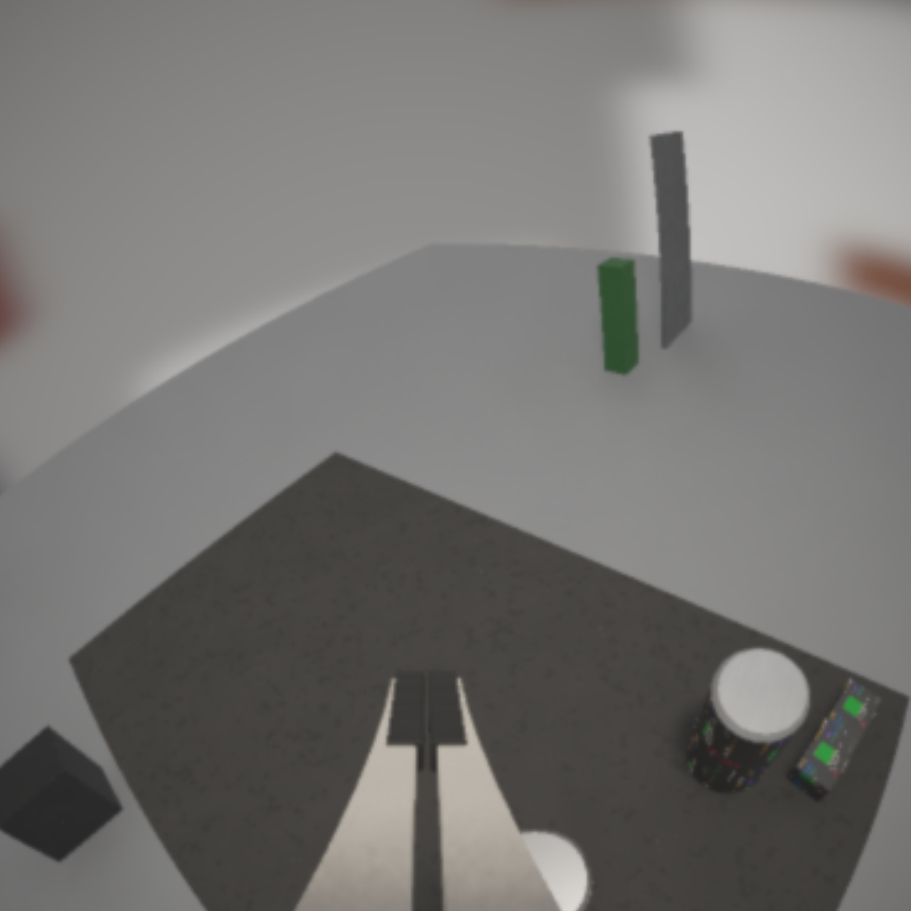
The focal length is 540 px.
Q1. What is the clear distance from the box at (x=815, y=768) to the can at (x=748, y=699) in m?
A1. 0.020

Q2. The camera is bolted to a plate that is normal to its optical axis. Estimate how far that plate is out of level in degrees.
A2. 56

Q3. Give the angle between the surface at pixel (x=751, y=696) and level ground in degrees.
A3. 0

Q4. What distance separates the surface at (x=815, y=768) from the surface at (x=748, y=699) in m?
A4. 0.118

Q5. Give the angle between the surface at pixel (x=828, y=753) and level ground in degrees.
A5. 1

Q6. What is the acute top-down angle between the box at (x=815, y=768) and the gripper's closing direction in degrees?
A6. 35

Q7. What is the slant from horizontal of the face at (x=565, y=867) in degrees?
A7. 0

